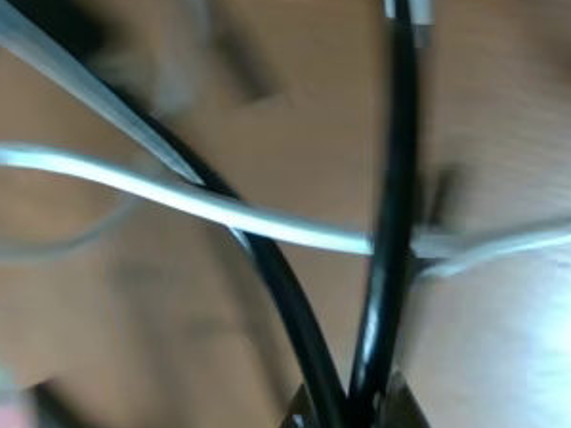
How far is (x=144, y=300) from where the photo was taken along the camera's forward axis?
42.7 cm

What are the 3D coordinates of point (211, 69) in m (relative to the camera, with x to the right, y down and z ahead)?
(-0.037, -0.073, 0.315)

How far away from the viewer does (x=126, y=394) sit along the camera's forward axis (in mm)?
485

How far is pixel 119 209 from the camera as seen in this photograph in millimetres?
420

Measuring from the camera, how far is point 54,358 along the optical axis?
579 millimetres

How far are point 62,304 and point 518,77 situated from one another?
442 millimetres

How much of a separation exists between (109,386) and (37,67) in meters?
0.250

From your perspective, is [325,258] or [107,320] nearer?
[325,258]

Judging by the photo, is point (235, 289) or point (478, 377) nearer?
point (478, 377)

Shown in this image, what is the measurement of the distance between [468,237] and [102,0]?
265 mm

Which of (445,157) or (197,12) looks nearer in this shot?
(445,157)

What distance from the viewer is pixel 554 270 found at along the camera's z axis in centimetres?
20.6

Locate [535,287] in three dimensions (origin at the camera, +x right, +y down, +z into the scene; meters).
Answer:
(0.089, 0.026, 0.213)

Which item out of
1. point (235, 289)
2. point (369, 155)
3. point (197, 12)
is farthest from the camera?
point (235, 289)

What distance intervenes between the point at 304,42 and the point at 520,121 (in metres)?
0.103

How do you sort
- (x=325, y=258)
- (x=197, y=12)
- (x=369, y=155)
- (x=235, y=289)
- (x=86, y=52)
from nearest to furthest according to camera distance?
(x=369, y=155)
(x=325, y=258)
(x=197, y=12)
(x=235, y=289)
(x=86, y=52)

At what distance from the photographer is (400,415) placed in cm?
7.9

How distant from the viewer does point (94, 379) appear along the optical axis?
524mm

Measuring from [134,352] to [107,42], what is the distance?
0.216m

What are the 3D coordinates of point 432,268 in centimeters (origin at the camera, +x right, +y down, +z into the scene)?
(5.9, 2.2, 24.3)

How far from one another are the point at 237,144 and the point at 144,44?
8.9 centimetres

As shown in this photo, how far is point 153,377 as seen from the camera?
1.461ft

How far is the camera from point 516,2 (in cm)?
19.3
